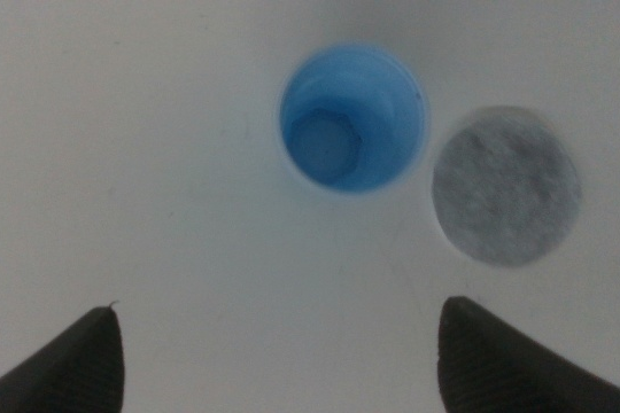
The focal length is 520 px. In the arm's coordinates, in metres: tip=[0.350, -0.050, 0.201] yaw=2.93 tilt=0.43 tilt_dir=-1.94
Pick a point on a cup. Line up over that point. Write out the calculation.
Cup: pixel (353, 118)
Where the gripper would land: (254, 270)
Offset right in the image ≈ 0.060 m
Offset up in the image ≈ 0.086 m
Image right, in the arm's axes = (cos(yaw), sin(yaw)) = (cos(2.93), sin(2.93)) = (-0.978, 0.210)
Image up, in the arm's axes = (-sin(yaw), cos(yaw)) = (-0.210, -0.978)
Move = offset right · image right + offset up · image up = 0.060 · (-0.978, 0.210) + 0.086 · (-0.210, -0.978) = (-0.077, -0.072) m
Target = tip + move = (0.350, -0.050) + (-0.077, -0.072) = (0.273, -0.122) m
Distance to move = √((-0.077)² + (-0.072)²) = 0.105 m
Lined up already (within 0.02 m)? 0.105 ≥ 0.02, so no
